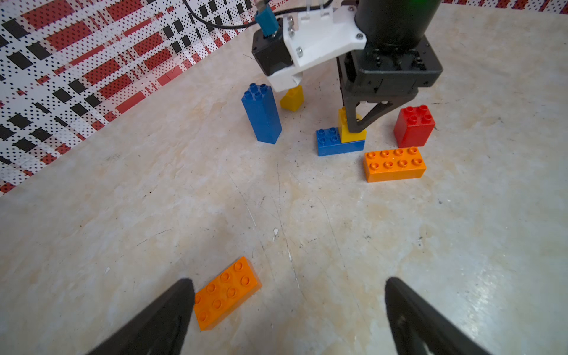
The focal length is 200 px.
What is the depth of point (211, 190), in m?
0.291
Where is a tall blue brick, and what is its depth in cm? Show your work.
Position in the image: (261, 115)
Edge pixels: (248, 117), (277, 110)
Apparent size = sqrt((277 - 248)^2 + (117 - 110)^2) = 30 px
Physical size ≈ 4.3 cm
Depth = focal length * physical size / apparent size = 200 * 4.3 / 30 = 28.7 cm
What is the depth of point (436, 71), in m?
0.153
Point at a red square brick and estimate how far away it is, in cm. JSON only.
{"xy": [414, 126], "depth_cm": 24.2}
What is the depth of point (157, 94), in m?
0.464
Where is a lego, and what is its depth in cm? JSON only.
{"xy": [328, 144], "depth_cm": 27.2}
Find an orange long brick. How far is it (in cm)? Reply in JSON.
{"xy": [395, 164], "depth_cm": 23.8}
